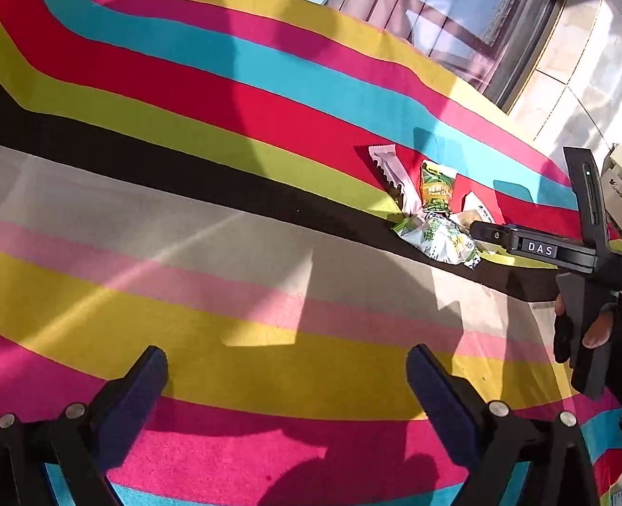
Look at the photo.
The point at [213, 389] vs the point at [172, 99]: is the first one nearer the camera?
Yes.
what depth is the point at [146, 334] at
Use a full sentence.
Measured from the camera, the point at [146, 334] is 4.4 inches away.
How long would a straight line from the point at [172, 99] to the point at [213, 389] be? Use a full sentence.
The point at [213, 389] lies at a distance from the point at [172, 99] of about 9.5 inches.
